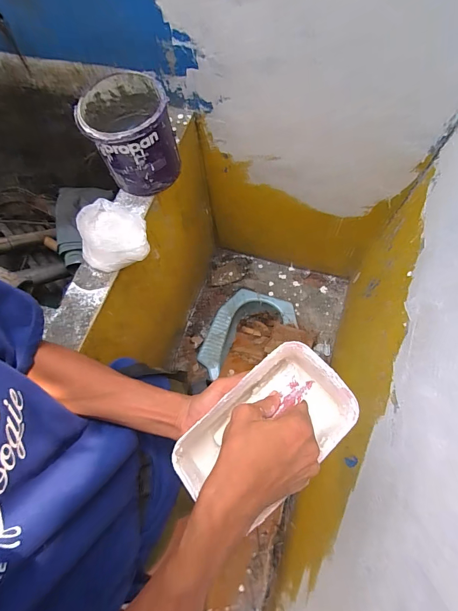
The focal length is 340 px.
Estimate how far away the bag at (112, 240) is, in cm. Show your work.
Endpoints: (76, 224), (146, 224)
Physical size ≈ 15.6 cm
Size in the image = 146 - 76 = 70 px
Depth = focal length * physical size / size in the image = 340 * 15.6 / 70 = 75.8 cm
